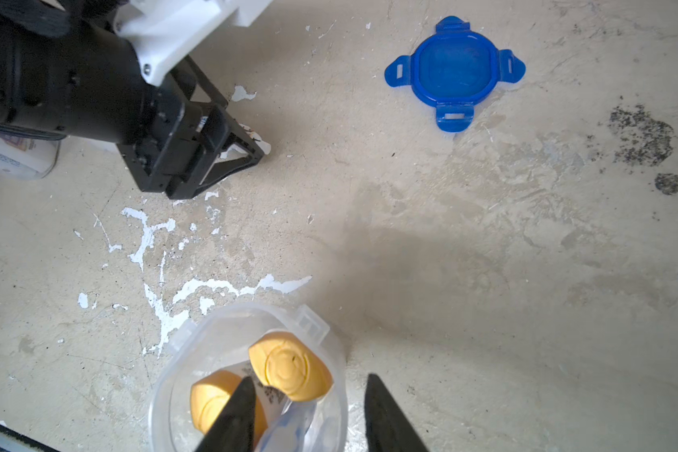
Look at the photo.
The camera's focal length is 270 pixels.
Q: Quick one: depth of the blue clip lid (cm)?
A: ~27.5cm
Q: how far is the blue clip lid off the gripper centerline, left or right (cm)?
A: right by 14.5cm
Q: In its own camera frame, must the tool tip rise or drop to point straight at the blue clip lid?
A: up
